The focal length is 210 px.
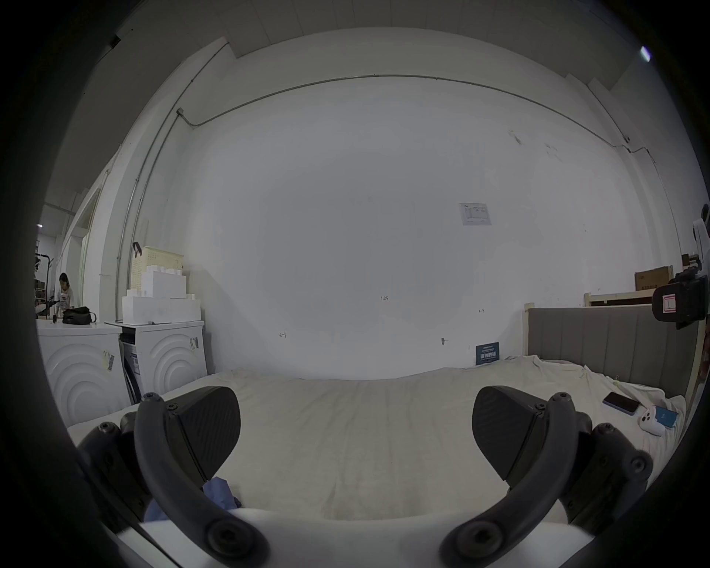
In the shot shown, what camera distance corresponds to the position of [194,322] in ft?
3.65

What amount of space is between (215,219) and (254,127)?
0.99 metres

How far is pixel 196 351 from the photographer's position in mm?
1074

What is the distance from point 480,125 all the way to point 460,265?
53.60 inches

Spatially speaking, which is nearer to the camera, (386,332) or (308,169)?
(386,332)

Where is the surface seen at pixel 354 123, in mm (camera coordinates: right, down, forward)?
(-10, -1303, 1366)

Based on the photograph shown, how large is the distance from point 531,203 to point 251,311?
2.23 m

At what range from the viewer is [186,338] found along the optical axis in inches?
39.70

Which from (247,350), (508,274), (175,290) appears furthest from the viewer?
(247,350)

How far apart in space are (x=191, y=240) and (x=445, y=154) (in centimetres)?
215.3

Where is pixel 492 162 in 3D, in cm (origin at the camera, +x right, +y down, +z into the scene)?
(106.5, -95.3, 122.8)

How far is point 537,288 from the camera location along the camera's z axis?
3.636 ft

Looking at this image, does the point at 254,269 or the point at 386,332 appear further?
the point at 254,269

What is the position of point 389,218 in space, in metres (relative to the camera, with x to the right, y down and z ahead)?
(0.209, -0.415, 1.257)

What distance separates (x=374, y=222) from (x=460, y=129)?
3.845 feet

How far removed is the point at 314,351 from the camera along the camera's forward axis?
3.990 ft

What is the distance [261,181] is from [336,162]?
596mm

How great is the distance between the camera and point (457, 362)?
3.698 ft

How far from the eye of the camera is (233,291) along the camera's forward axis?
51.71 inches

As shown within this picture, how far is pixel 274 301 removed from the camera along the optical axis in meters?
1.27

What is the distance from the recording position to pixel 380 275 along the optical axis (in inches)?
48.35

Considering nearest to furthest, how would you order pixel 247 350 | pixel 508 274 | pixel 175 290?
pixel 175 290 → pixel 508 274 → pixel 247 350
